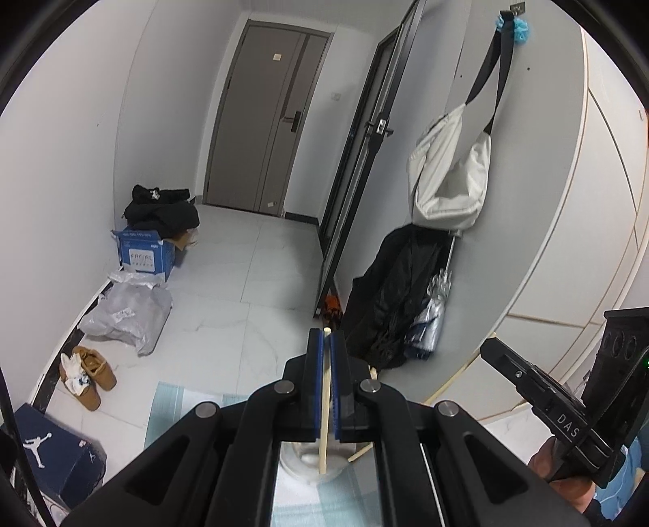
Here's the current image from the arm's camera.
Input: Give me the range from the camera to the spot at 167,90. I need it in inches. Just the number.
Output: 37.9
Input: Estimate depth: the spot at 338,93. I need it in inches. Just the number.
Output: 74.1
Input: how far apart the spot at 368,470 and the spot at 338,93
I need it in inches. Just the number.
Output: 101.4
